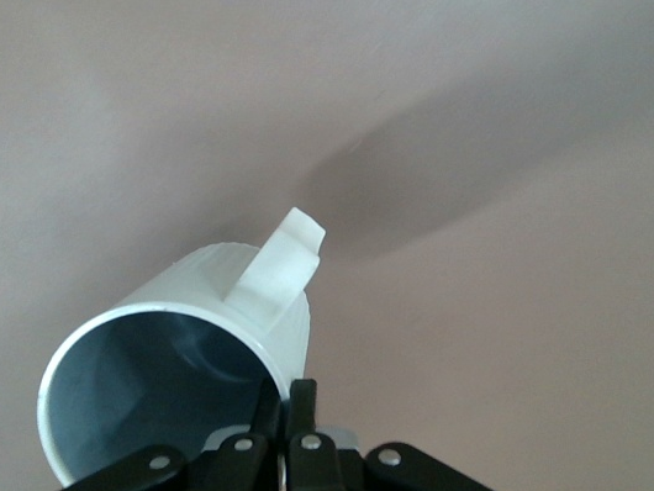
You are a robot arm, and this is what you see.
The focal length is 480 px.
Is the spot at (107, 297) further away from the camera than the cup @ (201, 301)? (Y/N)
Y
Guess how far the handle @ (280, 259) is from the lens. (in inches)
6 in
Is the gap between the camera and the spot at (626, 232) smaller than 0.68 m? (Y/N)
Y
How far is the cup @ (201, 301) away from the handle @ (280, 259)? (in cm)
3 cm
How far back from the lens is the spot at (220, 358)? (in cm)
24 cm
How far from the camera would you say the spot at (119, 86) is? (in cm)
30 cm
